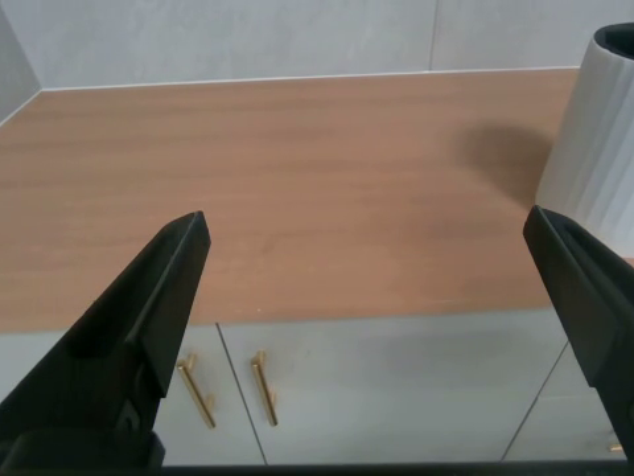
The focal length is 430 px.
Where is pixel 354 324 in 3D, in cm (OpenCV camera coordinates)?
(3.7, 8.6, 42.4)

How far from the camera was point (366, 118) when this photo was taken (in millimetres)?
727

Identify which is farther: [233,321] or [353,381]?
[353,381]

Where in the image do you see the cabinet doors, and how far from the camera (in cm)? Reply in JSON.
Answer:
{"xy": [263, 386], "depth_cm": 49.7}

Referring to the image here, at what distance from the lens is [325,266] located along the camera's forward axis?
464 mm

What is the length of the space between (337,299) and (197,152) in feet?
1.18

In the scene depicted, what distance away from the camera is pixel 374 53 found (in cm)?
84.3

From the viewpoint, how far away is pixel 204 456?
0.69 m

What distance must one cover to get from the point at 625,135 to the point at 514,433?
0.53 meters

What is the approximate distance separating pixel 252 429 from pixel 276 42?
2.248 feet

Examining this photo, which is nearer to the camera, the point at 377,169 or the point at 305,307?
the point at 305,307

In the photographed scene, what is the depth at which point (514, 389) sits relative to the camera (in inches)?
22.61

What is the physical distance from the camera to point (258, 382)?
0.49 metres

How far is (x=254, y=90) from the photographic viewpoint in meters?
0.84

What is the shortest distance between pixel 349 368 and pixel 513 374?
0.22 metres

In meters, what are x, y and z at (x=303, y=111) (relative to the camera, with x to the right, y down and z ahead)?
(-0.024, -0.221, 0.753)

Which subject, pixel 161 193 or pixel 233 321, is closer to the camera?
pixel 233 321

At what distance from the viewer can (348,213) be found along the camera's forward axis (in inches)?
20.93
